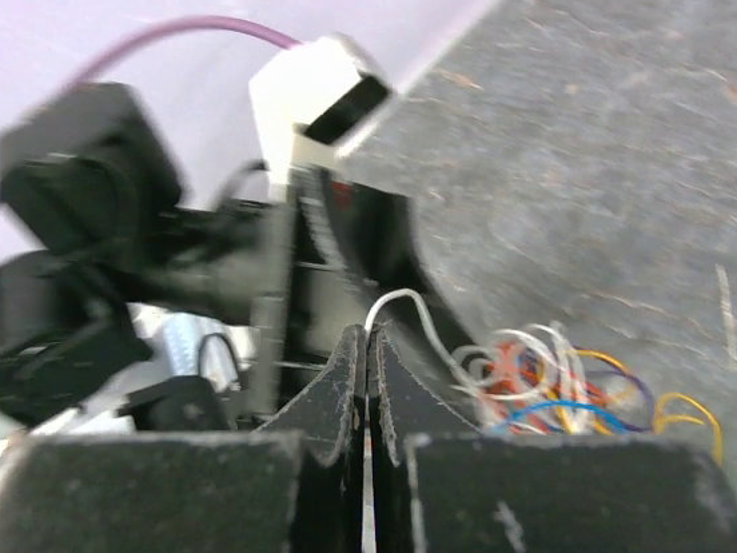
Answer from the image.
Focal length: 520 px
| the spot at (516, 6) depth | 52 cm. |
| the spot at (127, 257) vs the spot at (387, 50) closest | The spot at (127, 257). |
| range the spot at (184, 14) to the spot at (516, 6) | 32 cm. |
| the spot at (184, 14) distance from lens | 49 cm. |
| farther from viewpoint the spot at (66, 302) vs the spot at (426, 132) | The spot at (426, 132). |
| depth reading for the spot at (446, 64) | 55 cm. |
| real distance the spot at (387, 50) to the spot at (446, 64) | 9 cm. |
